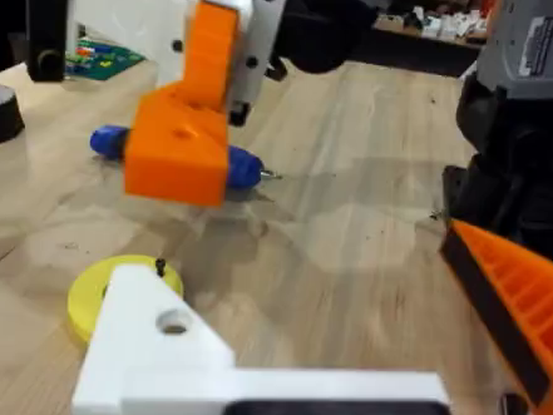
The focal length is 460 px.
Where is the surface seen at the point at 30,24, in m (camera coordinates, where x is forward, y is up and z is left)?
(0.328, 0.138, 0.185)

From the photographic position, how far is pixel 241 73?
29.2 centimetres

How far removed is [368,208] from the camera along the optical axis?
1.681 feet

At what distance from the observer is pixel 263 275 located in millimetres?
407

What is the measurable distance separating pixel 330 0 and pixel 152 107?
23.7 cm

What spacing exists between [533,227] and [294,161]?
265 mm

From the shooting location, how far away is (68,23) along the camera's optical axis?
336mm

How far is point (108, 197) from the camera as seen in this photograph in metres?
0.47

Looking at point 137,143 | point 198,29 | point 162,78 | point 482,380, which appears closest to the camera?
point 137,143

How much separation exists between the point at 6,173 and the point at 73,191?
0.286 feet

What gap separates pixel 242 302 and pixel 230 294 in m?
0.01

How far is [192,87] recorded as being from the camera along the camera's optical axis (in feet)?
0.67

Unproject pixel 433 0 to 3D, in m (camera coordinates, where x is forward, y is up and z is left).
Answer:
(1.909, 0.830, -0.623)

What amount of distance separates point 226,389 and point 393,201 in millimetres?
458

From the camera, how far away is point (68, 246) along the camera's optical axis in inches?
15.94

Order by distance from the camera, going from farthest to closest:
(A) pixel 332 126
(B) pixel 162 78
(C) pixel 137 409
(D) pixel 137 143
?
(A) pixel 332 126 > (B) pixel 162 78 > (D) pixel 137 143 > (C) pixel 137 409

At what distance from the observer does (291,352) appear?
13.52 inches

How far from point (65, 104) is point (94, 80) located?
0.10 m

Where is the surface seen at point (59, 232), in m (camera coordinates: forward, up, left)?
(0.420, -0.024, 0.208)

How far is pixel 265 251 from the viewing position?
43.4 centimetres

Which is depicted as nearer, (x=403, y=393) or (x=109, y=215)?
(x=403, y=393)

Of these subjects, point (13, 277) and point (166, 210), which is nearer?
point (13, 277)

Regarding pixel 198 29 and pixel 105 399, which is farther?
pixel 198 29
